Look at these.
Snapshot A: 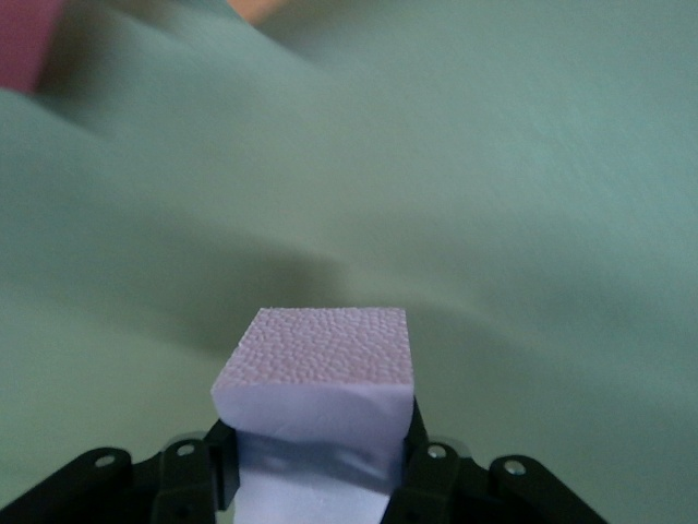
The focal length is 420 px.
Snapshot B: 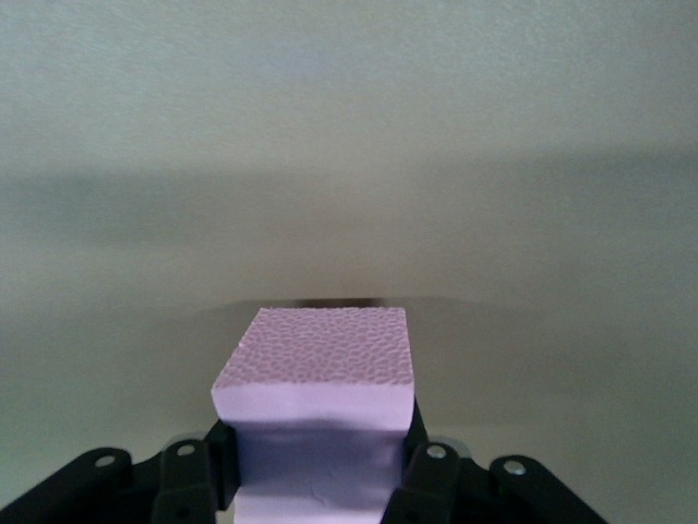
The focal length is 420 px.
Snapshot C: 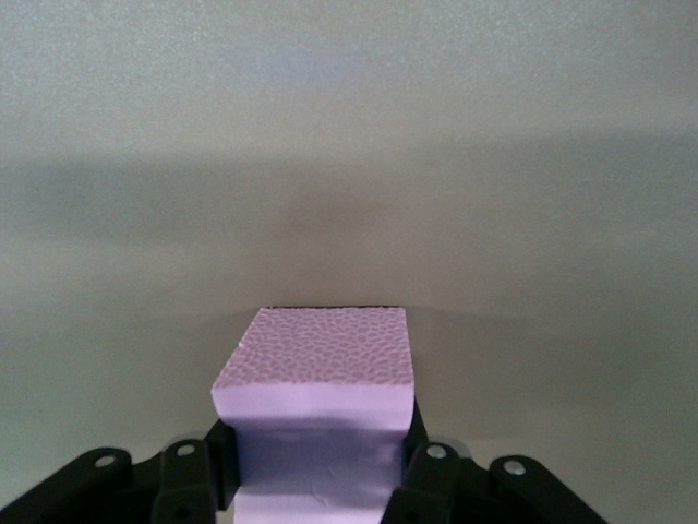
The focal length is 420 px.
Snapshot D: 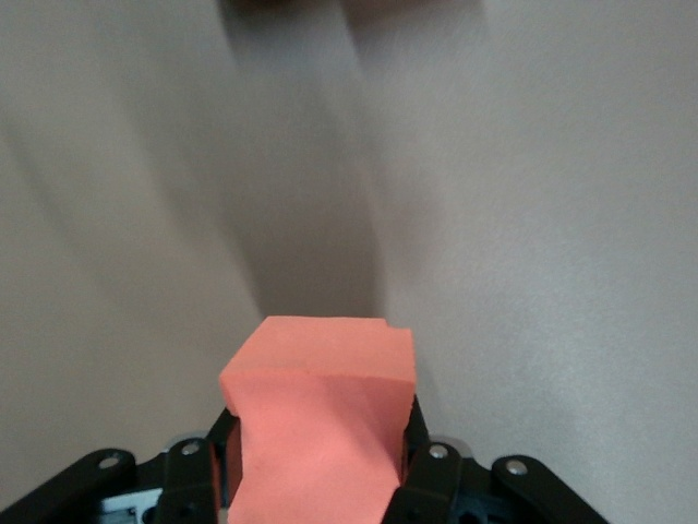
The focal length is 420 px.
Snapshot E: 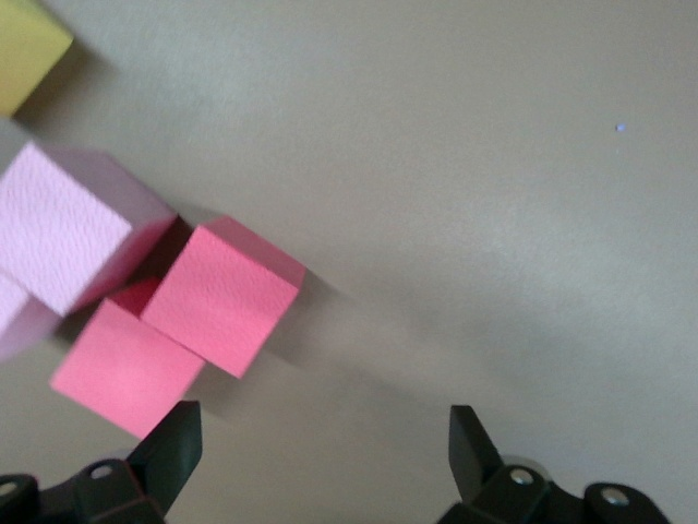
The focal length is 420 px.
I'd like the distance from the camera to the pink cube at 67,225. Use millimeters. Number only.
203
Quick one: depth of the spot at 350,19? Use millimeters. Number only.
249
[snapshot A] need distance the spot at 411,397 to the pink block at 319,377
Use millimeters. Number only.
27
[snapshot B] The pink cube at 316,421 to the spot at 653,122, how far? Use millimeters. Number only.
167
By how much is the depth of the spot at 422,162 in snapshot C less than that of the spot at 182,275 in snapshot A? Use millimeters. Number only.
83
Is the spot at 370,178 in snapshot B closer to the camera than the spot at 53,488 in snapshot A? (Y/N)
N
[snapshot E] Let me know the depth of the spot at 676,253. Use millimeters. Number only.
285
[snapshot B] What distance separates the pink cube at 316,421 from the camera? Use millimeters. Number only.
120
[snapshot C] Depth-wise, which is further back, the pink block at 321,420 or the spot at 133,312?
spot at 133,312
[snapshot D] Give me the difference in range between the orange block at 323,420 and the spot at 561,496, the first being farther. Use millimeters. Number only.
31
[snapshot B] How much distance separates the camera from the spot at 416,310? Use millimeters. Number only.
193
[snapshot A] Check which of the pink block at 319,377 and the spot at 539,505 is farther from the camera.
pink block at 319,377
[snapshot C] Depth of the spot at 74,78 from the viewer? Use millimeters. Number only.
144
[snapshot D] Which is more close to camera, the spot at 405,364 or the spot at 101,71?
spot at 405,364
